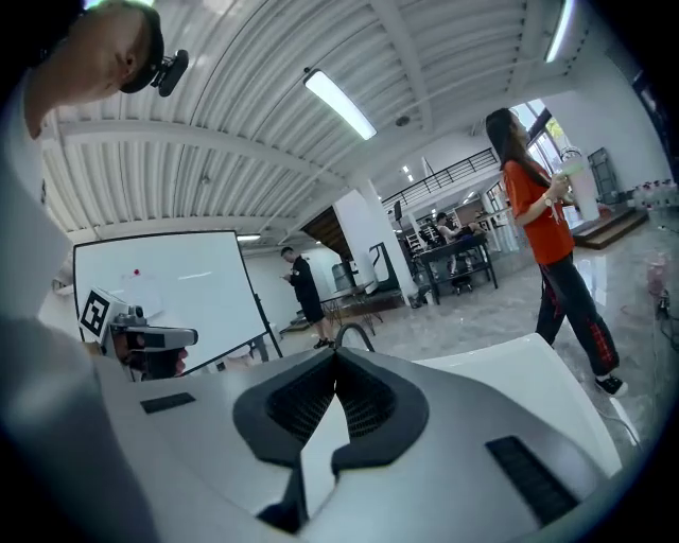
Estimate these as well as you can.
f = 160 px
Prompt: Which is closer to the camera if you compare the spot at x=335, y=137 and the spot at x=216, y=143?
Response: spot at x=216, y=143

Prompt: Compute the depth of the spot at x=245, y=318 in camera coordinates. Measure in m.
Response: 1.10

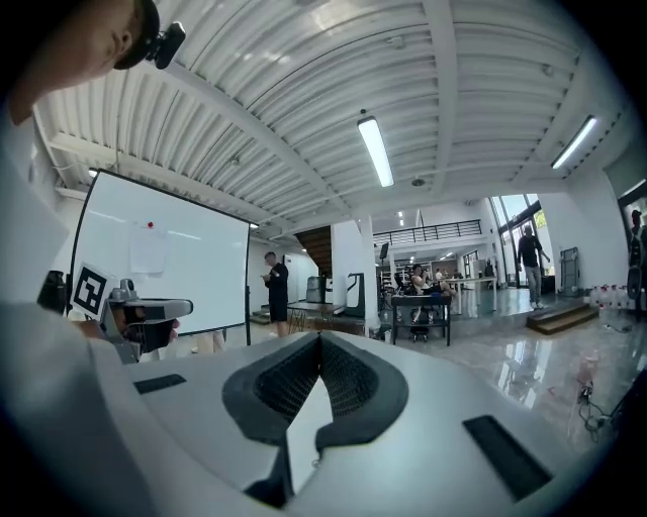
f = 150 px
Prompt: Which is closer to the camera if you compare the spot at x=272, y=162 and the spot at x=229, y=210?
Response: spot at x=272, y=162

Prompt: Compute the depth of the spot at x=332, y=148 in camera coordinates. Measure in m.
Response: 1.86

